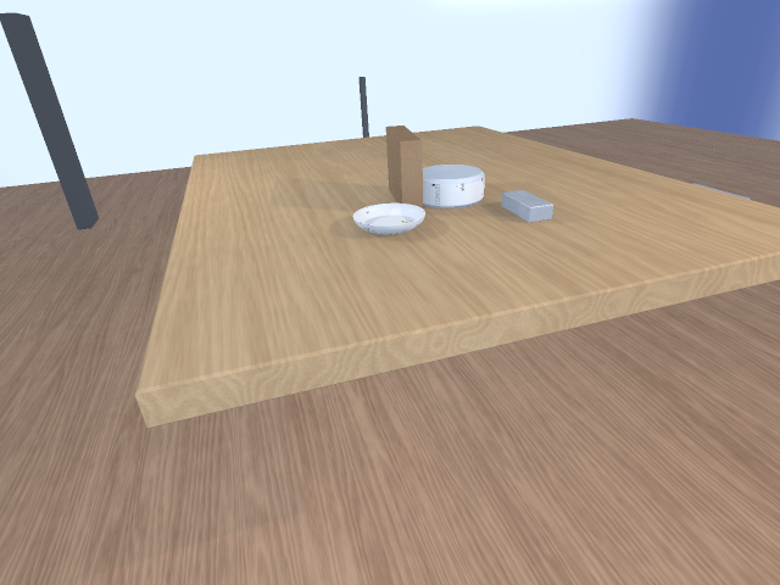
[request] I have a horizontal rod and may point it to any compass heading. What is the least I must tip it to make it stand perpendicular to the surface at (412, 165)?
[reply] About 0 degrees
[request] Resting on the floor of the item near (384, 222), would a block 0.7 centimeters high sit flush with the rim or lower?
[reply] Yes
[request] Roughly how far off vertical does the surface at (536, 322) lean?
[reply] About 0 degrees
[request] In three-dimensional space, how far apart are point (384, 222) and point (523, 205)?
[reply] About 15.1 centimeters
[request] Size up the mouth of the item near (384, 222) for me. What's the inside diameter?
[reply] About 7.4 centimeters
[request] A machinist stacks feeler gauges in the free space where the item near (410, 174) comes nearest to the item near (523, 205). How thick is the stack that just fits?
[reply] About 9.4 centimeters
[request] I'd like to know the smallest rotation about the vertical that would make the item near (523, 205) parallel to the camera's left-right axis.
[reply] About 75 degrees
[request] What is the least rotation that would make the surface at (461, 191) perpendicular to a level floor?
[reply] About 0 degrees
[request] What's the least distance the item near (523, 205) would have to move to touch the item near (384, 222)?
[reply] About 10.2 centimeters
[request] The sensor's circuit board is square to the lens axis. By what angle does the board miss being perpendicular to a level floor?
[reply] About 27 degrees
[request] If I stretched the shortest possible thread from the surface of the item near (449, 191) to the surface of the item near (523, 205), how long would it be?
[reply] About 2.7 centimeters
